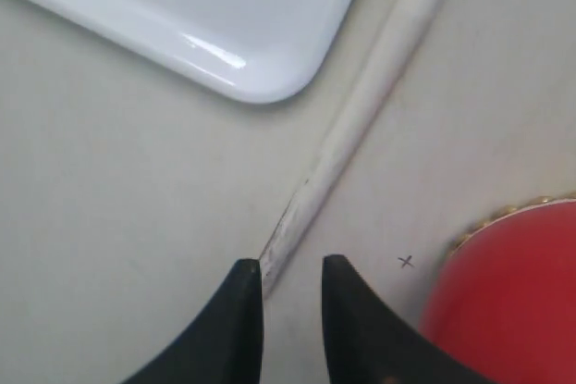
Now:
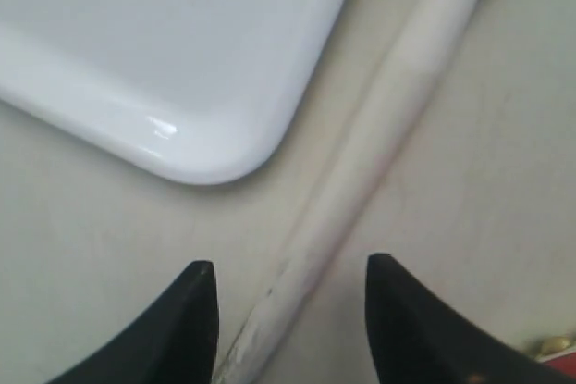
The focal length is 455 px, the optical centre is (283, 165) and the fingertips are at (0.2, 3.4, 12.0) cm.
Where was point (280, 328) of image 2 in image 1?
[313, 208]
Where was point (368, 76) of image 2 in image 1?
[380, 20]
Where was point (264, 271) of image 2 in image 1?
[303, 166]
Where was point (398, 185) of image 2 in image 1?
[399, 101]
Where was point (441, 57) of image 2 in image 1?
[431, 5]
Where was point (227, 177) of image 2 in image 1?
[280, 96]
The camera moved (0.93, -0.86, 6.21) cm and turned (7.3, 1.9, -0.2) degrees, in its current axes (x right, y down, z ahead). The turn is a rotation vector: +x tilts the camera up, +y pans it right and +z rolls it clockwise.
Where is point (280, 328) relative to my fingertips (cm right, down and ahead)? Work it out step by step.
In image 1: (313, 208)
Lens distortion: small
Corrected for the turn = (313, 208) rotated by (-7.3, -1.9, 0.2) degrees = (298, 267)
Disparity in y = 267 - 328 = -61 px
Pixels from centre = 267 - 165 = 102 px
Depth = (focal length * move down - pixels from centre * move ahead) / disparity = (455 * (-0.86) - 102 * 6.21) / (-61) = (-391.3 - 633.42) / (-61) = -1024.72 / (-61) = 16.8 cm
Right of the camera = (x - centre x) * depth / focal length = (280 - 283) * 16.8 / 455 = -0.1 cm
Down from the camera = (y - centre y) * depth / focal length = (328 - 165) * 16.8 / 455 = 6.0 cm
Offset = (right, down, depth) - fingertips = (-0.1, 6.0, 16.8) - (0.2, 3.4, 12.0) = (-0.3, 2.6, 4.8) cm
Between the fingers? no
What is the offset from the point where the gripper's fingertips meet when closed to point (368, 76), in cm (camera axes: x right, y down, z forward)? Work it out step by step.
In image 1: (380, 20)
Lens distortion: small
Corrected for the turn = (380, 20) rotated by (-7.3, -1.9, 0.2) degrees = (362, 83)
Disparity in y = 83 - 76 = 7 px, too small to triangulate
Estimated depth ~ 12.1 cm
Right of the camera = (x - centre x) * depth / focal length = (368 - 283) * 12.1 / 455 = 2.3 cm
Down from the camera = (y - centre y) * depth / focal length = (76 - 165) * 12.1 / 455 = -2.4 cm
Offset = (right, down, depth) - fingertips = (2.3, -2.4, 12.1) - (0.2, 3.4, 12.0) = (2.1, -5.8, 0.1) cm
Between the fingers? no
